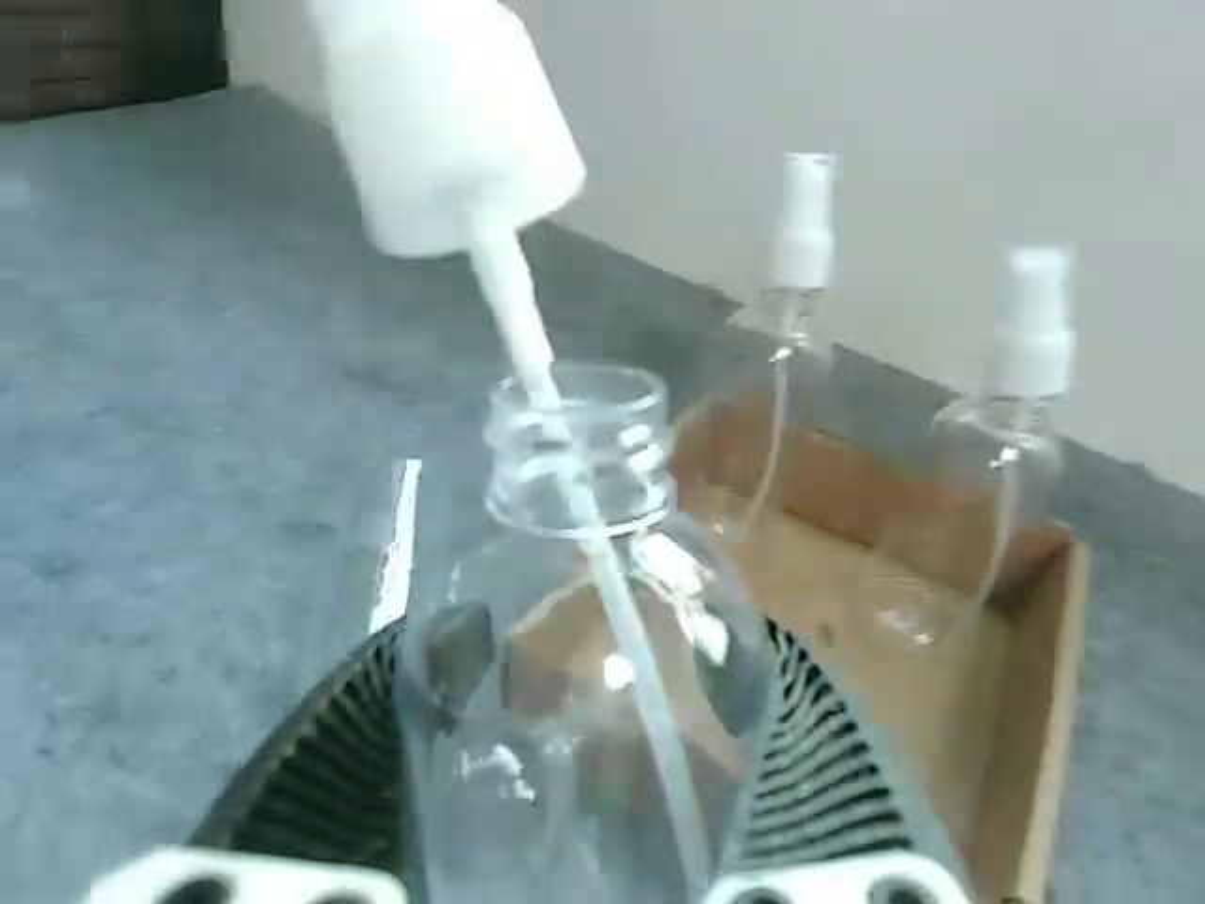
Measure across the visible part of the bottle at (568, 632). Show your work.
True size ≈ 4.3 cm
Endpoints: (407, 634), (763, 630)
Apparent size = √((763 - 407)² + (634 - 630)²) = 356 px
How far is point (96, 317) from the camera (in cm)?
40.4
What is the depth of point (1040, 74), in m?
0.372
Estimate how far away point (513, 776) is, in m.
0.092
